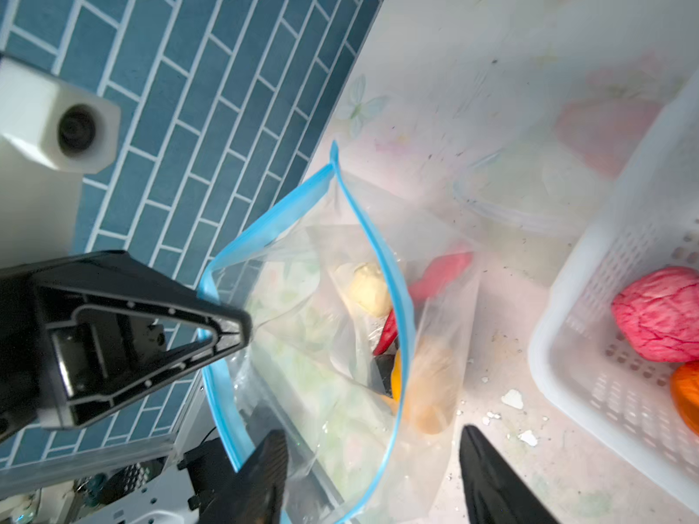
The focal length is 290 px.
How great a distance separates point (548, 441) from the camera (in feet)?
0.891

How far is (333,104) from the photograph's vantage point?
635mm

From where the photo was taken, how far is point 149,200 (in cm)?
49.4

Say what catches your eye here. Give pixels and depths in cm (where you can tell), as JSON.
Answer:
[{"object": "clear plastic ring", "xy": [509, 213]}, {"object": "pink ball", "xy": [675, 312], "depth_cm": 19.1}]

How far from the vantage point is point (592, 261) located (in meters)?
0.203

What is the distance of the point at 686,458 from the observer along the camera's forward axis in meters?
0.171

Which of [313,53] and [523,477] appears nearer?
[523,477]

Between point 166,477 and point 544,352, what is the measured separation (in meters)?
0.423

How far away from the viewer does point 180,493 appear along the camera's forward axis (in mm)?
339

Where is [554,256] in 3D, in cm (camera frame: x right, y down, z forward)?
(21.9, -0.5, 30.0)

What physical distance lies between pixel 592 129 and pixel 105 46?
58.0cm

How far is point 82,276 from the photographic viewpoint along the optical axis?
4.56 inches

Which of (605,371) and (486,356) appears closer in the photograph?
(605,371)

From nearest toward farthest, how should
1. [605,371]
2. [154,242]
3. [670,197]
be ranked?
1. [670,197]
2. [605,371]
3. [154,242]

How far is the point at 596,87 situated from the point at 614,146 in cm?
7.1

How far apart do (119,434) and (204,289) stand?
0.708 m

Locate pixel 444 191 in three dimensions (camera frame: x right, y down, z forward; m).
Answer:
(0.131, -0.088, 0.396)

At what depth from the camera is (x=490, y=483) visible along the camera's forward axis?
6.6cm
